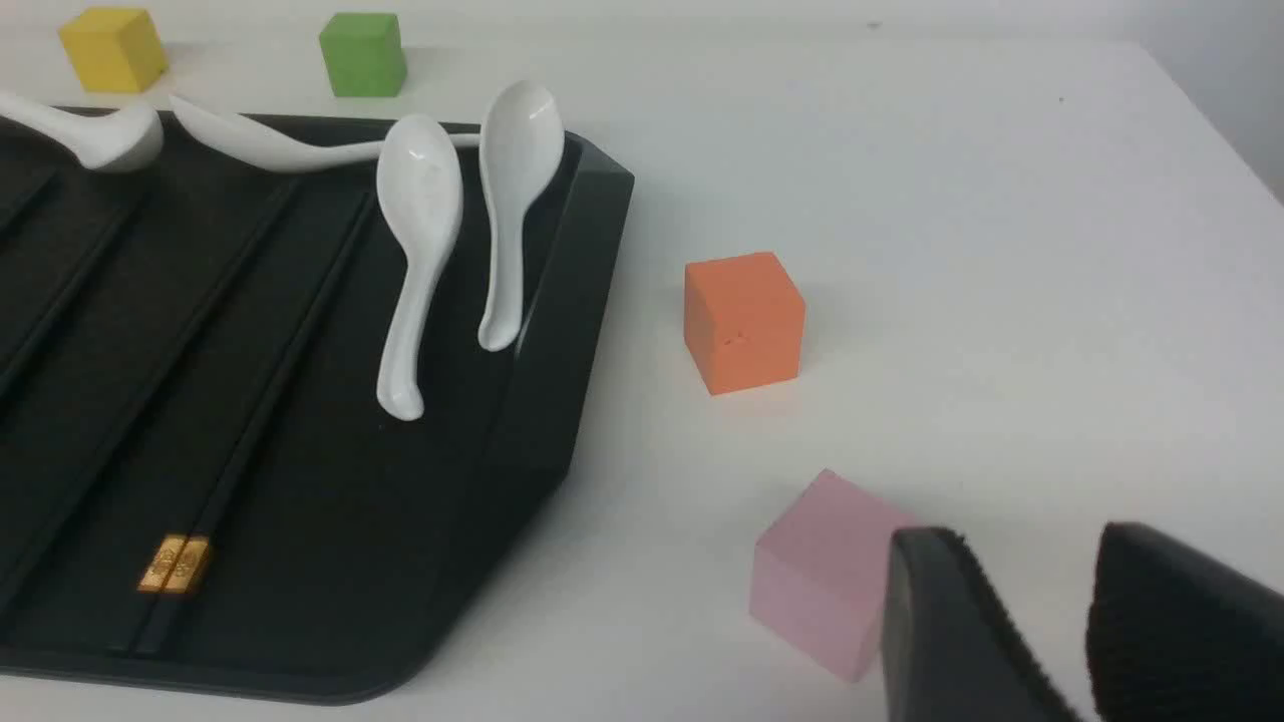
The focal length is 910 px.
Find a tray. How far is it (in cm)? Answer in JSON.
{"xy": [541, 331], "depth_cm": 32.0}
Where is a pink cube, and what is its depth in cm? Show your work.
Position in the image: (817, 572)
Edges: (791, 644), (873, 496)
Apparent span = √((873 - 791)² + (644 - 496)²) = 169 px
True span ≈ 4.7 cm
Depth = focal length × true span / apparent span = 910 × 4.7 / 169 = 25.3 cm
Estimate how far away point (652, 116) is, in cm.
49.6
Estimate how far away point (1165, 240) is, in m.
0.383
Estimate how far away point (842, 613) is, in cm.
22.7
